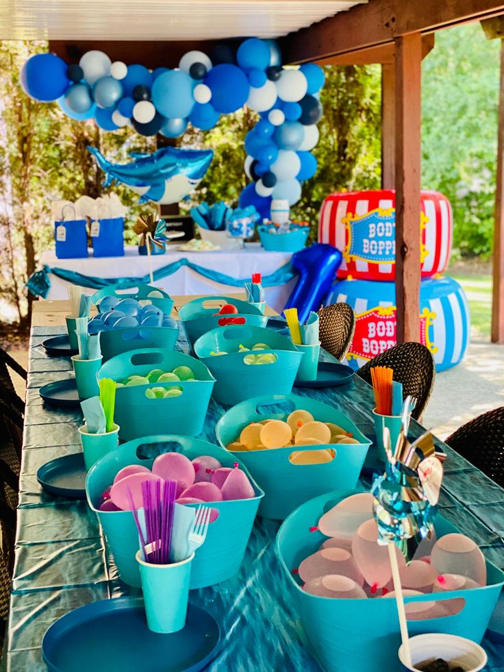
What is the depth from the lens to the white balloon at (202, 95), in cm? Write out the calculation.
Edges: (202, 83), (202, 104)
True span across the view ≈ 14.6 cm
Span in the image = 104 - 83 = 21 px
Focal length ≈ 820 px
Distance from the camera = focal length * true span / span in the image = 820 * 14.6 / 21 = 570.1 cm
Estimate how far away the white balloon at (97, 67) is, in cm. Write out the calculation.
Edges: (83, 77), (111, 61)
True span across the view ≈ 21.9 cm
Span in the image = sqrt((111 - 83)^2 + (77 - 61)^2) = 32 px
Distance from the camera = focal length * true span / span in the image = 820 * 21.9 / 32 = 561.2 cm
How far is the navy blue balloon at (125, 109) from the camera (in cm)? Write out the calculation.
Edges: (129, 96), (125, 117)
True span across the view ≈ 14.6 cm
Span in the image = sqrt((129 - 125)^2 + (117 - 96)^2) = 21 px
Distance from the camera = focal length * true span / span in the image = 820 * 14.6 / 21 = 570.1 cm
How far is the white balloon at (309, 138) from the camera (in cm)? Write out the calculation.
Edges: (313, 124), (306, 151)
True span across the view ≈ 21.2 cm
Span in the image = sqrt((313 - 306)^2 + (151 - 124)^2) = 28 px
Distance from the camera = focal length * true span / span in the image = 820 * 21.2 / 28 = 620.9 cm
